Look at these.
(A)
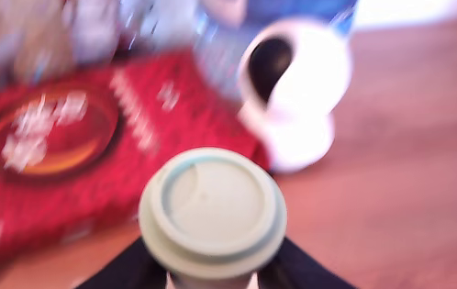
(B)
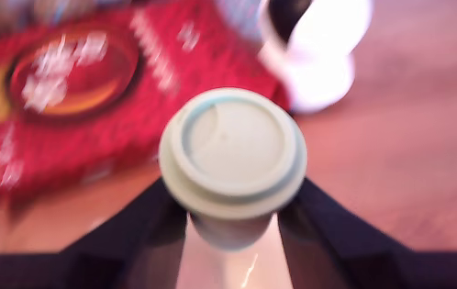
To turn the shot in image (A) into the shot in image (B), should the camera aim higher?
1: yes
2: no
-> 2
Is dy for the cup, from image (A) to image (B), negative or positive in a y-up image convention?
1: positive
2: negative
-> 1
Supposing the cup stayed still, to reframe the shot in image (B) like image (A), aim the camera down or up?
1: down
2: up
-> 2
